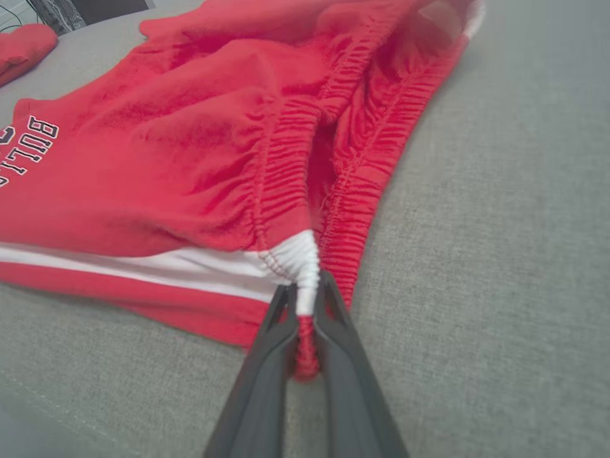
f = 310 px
For this image, is the point at 95,140 less than 49 centimetres away from the camera? Write 1 for yes and 0 for no.
=> 1
How far back from the point at 416,441 is the point at 213,60 along the optical axis?
=> About 12.0 centimetres further away.
What's the z-distance of the point at 464,415 from the camera?
=> The camera is 8.6 centimetres from the point at 464,415.
Range to the point at 27,366?
=> About 13.5 centimetres.
Give me the range from the camera to the point at 397,313.
=> The depth is 10.7 centimetres.
Work out how far the point at 604,412 is from the camera's viewpoint.
=> Close to 7.8 centimetres.
